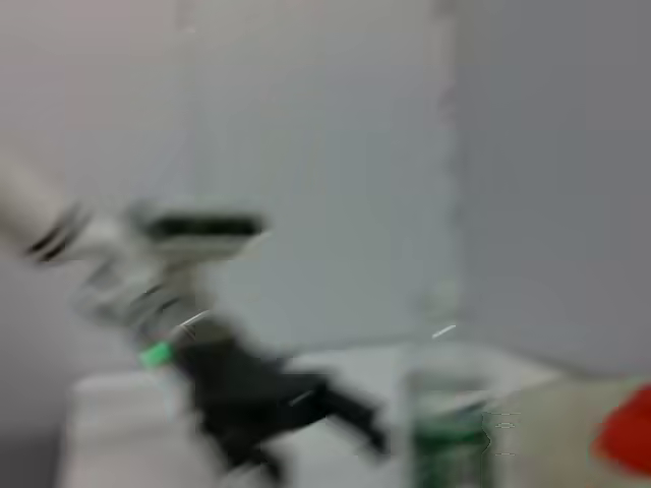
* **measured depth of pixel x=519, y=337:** 873 mm
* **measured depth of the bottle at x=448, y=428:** 394 mm
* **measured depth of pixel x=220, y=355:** 473 mm
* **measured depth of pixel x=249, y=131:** 884 mm
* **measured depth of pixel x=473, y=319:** 962 mm
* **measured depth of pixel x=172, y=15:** 835 mm
